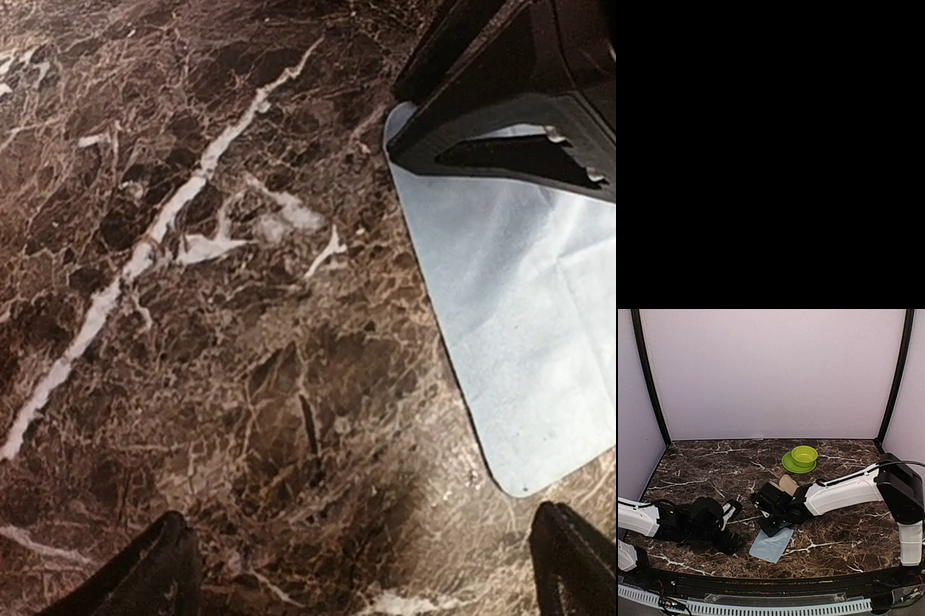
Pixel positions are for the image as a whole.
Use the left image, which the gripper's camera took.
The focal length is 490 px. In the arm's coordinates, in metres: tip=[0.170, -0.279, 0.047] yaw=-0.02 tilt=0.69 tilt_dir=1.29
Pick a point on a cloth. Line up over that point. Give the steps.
Cloth: at (552, 306)
Going straight down, the gripper lands at: (339, 502)
Offset right in the picture ≈ 0.071 m
Offset up in the picture ≈ 0.057 m
Picture right, in the arm's axes = (cos(yaw), sin(yaw)) = (cos(-0.02), sin(-0.02)) = (1.000, -0.020)
Picture up, in the arm's axes = (-sin(yaw), cos(yaw)) = (0.020, 1.000)
Move = offset right · picture right + offset up · picture up = 0.071 · (1.000, -0.020) + 0.057 · (0.020, 1.000) = (0.072, 0.056) m
New position = tip + move = (0.170, -0.279) + (0.072, 0.056) = (0.242, -0.223) m
Length of the move = √(0.072² + 0.056²) = 0.091 m
Lined up to begin with (within 0.02 m)? 0.091 ≥ 0.02, so no
